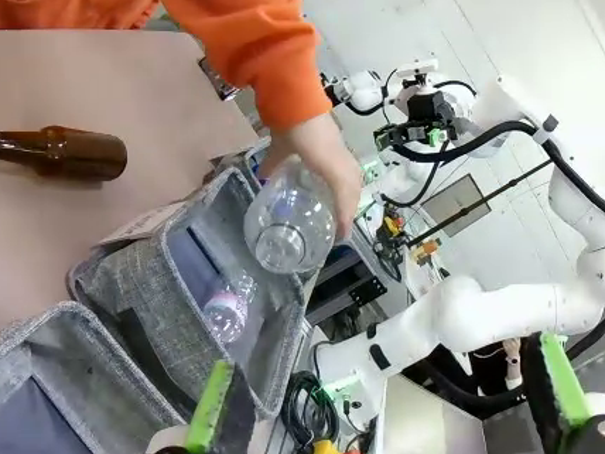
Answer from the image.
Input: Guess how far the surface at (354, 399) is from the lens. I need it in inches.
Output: About 41 in.
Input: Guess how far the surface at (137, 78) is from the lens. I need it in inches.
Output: About 32 in.
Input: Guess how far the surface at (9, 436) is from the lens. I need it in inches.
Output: About 13 in.
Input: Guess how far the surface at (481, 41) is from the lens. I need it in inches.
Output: About 112 in.
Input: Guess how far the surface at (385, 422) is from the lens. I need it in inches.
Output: About 44 in.
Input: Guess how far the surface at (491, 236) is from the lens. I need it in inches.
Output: About 124 in.
